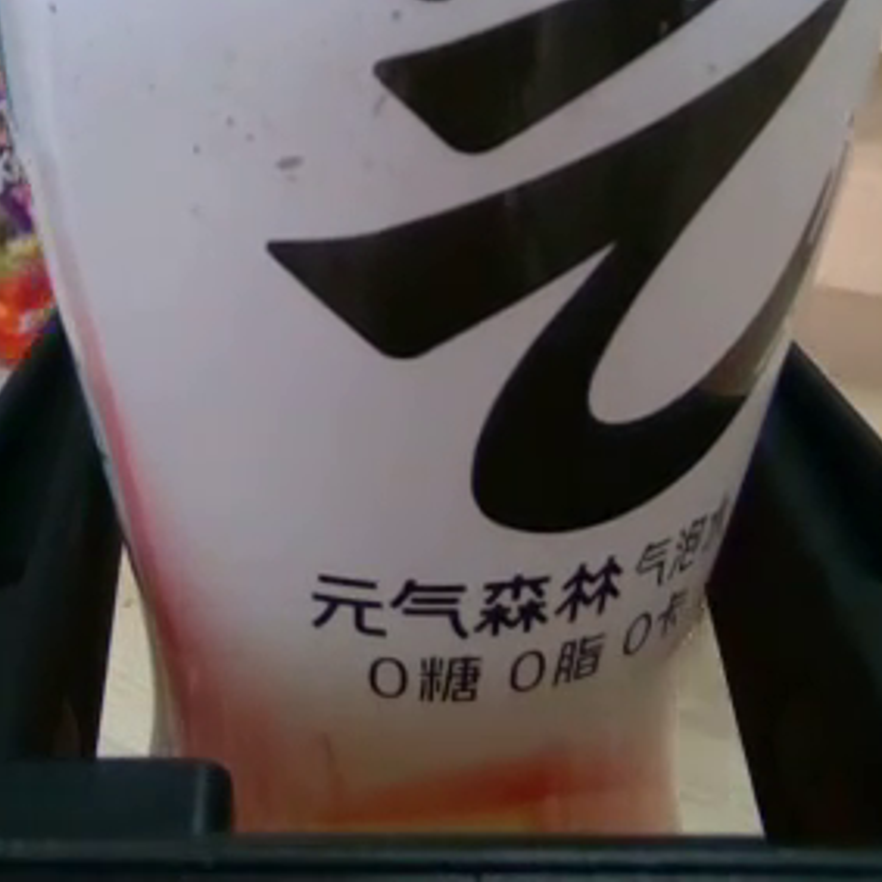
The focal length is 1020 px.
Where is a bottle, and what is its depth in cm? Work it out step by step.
Pixel: (425, 388)
Opposite edges: (60, 296), (793, 296)
Span in pixels = 793 - 60 = 733 px
True span ≈ 5.4 cm
Distance = focal length × true span / span in pixels = 1020 × 5.4 / 733 = 7.5 cm
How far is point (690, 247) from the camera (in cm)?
6.8
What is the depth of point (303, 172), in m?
0.063
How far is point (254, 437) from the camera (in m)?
0.073
